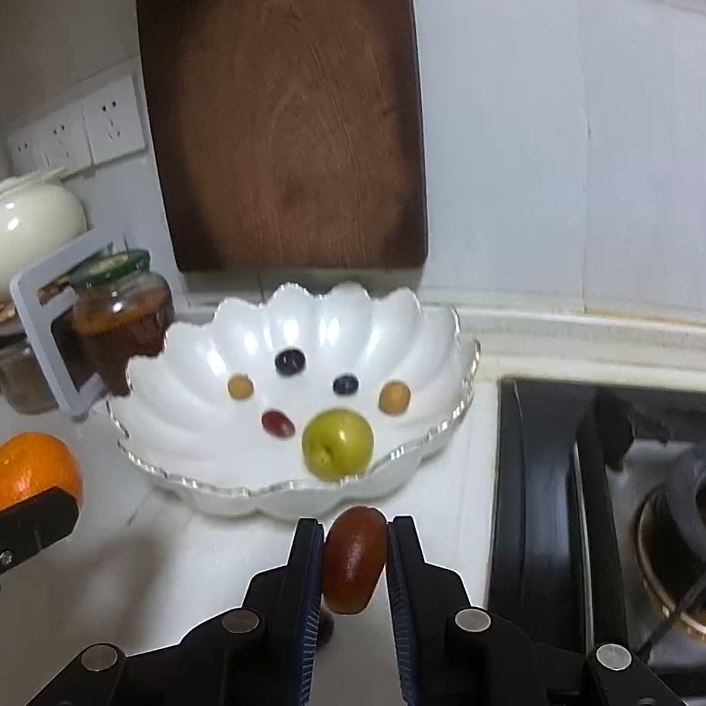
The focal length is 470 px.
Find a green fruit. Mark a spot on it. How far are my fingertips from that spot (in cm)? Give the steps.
Where the fingertips would meet: at (357, 534), depth ≈ 12.9 cm
Green fruit: at (337, 442), depth ≈ 30.3 cm
Ahead = object depth - fingertip depth = 30.3 - 12.9 = 17.4 cm
Right of the fingertips ≈ -1.2 cm
Down from the fingertips ≈ -1.2 cm
Distance = √(ahead² + right² + down²) = √(17.4² + (-1.2)² + (-1.2)²) = 17.5 cm
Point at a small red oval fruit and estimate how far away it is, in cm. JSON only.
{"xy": [353, 555], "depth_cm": 11.3}
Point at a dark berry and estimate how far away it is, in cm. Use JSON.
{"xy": [290, 363], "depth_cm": 43.6}
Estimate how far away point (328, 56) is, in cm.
31.4
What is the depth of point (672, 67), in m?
0.253
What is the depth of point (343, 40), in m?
0.303
